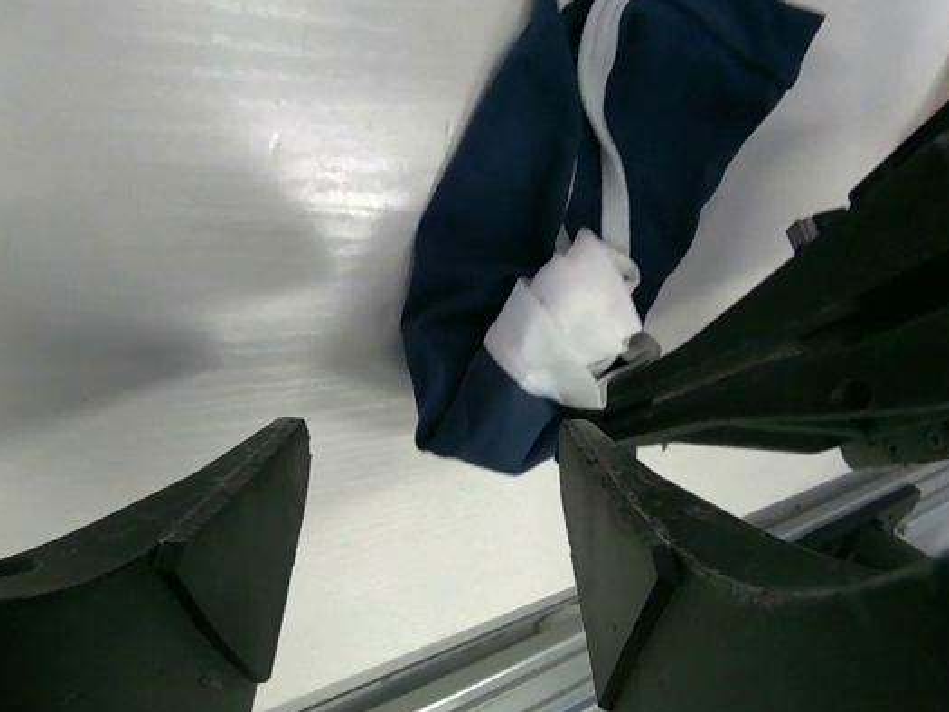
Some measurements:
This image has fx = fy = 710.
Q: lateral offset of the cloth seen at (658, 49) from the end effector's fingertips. 6.0 cm right
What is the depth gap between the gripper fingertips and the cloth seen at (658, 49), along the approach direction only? roughly 10.2 cm
